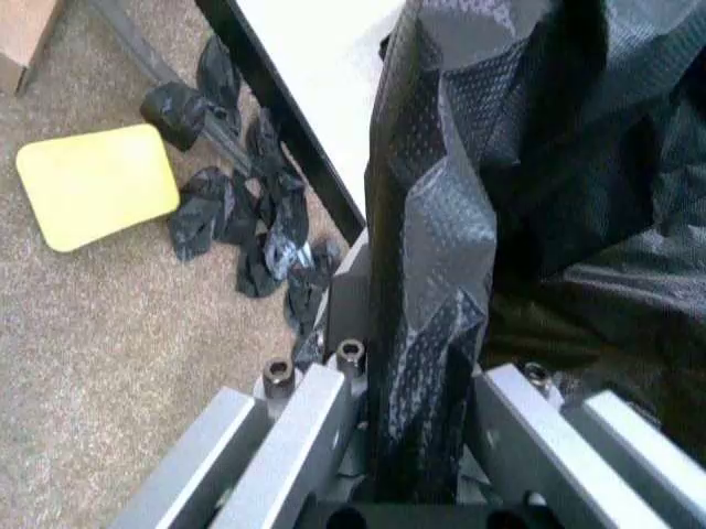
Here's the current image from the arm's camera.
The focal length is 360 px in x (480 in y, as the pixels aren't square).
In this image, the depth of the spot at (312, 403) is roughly 78 mm.
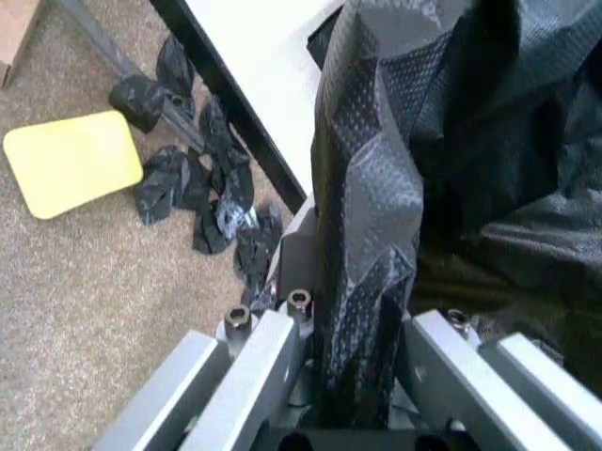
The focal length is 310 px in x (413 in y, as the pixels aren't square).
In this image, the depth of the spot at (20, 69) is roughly 312 mm.
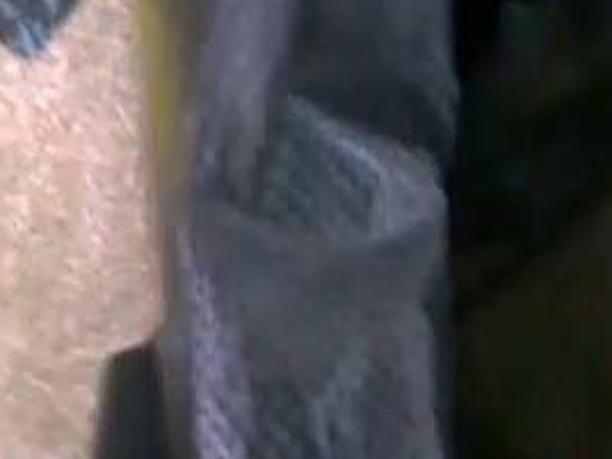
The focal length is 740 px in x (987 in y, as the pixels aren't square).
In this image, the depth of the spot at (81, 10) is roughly 355 mm.
